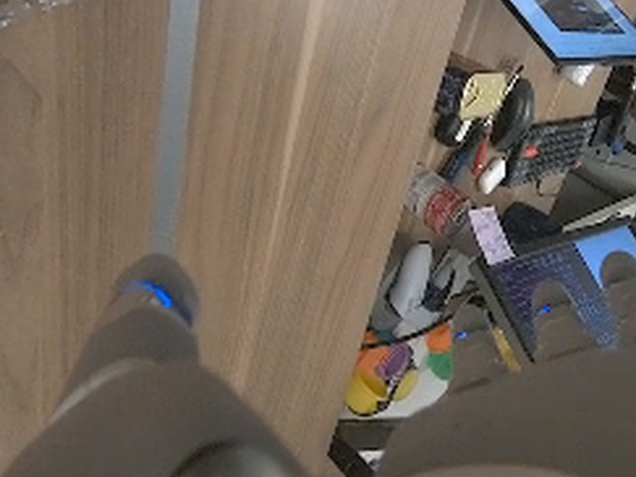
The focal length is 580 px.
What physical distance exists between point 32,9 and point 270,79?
15.4 centimetres

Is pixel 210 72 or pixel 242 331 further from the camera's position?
pixel 242 331

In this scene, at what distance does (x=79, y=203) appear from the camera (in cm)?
39.2

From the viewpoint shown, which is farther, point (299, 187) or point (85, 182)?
point (299, 187)

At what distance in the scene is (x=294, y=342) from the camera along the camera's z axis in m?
0.626

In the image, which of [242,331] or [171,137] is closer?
[171,137]

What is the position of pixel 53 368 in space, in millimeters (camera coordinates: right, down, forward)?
(-174, 80, 447)

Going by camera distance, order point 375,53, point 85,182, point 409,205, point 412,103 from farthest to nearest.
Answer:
point 409,205 → point 412,103 → point 375,53 → point 85,182

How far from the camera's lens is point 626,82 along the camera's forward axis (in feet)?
4.156

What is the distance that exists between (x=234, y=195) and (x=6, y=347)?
0.167 meters

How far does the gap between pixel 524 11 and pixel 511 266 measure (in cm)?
36.5

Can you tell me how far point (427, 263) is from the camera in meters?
0.835

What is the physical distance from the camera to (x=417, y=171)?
81.8 centimetres

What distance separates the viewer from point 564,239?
0.955 m

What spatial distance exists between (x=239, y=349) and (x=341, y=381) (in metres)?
0.204

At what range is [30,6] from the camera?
31.7 centimetres

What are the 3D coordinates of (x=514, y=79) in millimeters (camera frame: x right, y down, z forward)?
(300, -222, 831)

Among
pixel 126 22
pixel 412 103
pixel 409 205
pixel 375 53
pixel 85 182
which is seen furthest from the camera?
pixel 409 205

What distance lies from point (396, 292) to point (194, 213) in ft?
1.456

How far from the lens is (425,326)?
0.914 meters

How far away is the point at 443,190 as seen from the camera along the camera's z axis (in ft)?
2.596

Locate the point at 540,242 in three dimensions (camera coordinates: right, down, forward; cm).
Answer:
(36.8, 0.6, 90.3)

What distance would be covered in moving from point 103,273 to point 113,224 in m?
0.036
